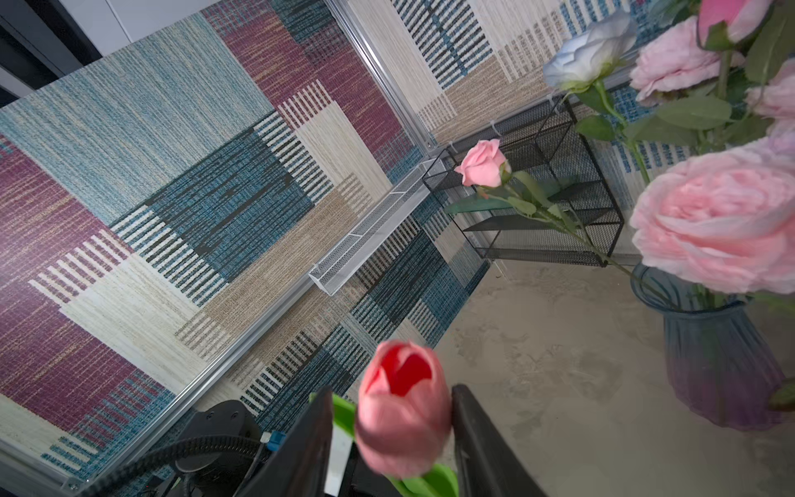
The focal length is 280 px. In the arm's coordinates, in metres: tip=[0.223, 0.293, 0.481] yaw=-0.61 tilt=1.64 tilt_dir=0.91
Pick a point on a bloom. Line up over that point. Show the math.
Bloom: at (404, 411)
Spot straight below the gripper: (395, 405)
Error right in the picture ≈ 0.005 m
Error up in the picture ≈ -0.007 m
Picture right, in the arm's axes = (cos(yaw), sin(yaw)) = (cos(-0.61), sin(-0.61)) = (0.820, -0.573)
Picture up, in the arm's axes = (-sin(yaw), cos(yaw)) = (0.573, 0.820)
Move = error right · picture right + error up · picture up = 0.005 · (0.820, -0.573) + (-0.007) · (0.573, 0.820) = (0.000, -0.009) m
Goal = tip + move = (0.223, 0.293) + (0.000, -0.009) = (0.223, 0.284) m
Distance to move = √(0.000² + (-0.009)²) = 0.009 m
Lined up before moving (within 0.02 m)? 0.009 < 0.02, so yes
